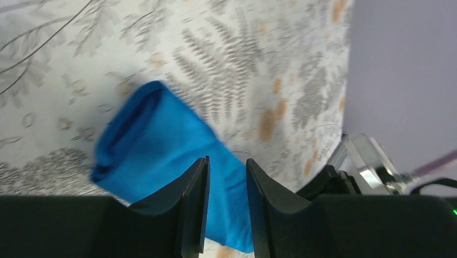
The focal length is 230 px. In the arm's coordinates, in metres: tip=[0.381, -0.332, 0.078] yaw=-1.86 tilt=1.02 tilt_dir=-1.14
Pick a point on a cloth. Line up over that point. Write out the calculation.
Cloth: at (86, 48)
Where the gripper would land: (173, 143)
Offset right in the picture: about -0.050 m
Offset up in the picture: about 0.069 m
Picture right, in the arm's axes = (cos(yaw), sin(yaw)) = (cos(-1.86), sin(-1.86)) = (-0.285, -0.958)
Picture up, in the arm's axes = (-sin(yaw), cos(yaw)) = (0.958, -0.285)
Move = offset right * picture right + offset up * picture up = -0.050 * (-0.285, -0.958) + 0.069 * (0.958, -0.285) = (0.080, 0.028) m
Goal = tip + move = (0.381, -0.332) + (0.080, 0.028) = (0.461, -0.304) m
Distance to move = sqrt(0.080^2 + 0.028^2) = 0.085 m
Already lined up (within 0.02 m)? 0.085 >= 0.02, so no
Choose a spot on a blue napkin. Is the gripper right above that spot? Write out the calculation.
Blue napkin: at (156, 138)
Where the gripper would land: (173, 143)
Offset right in the picture: about -0.014 m
Offset up in the picture: about 0.007 m
Picture right, in the arm's axes = (cos(yaw), sin(yaw)) = (cos(-1.86), sin(-1.86)) = (-0.285, -0.958)
Picture up, in the arm's axes = (-sin(yaw), cos(yaw)) = (0.958, -0.285)
Move = offset right * picture right + offset up * picture up = -0.014 * (-0.285, -0.958) + 0.007 * (0.958, -0.285) = (0.011, 0.011) m
Goal = tip + move = (0.381, -0.332) + (0.011, 0.011) = (0.392, -0.321) m
Distance to move = sqrt(0.011^2 + 0.011^2) = 0.016 m
Lined up (within 0.02 m)? 0.016 < 0.02, so yes
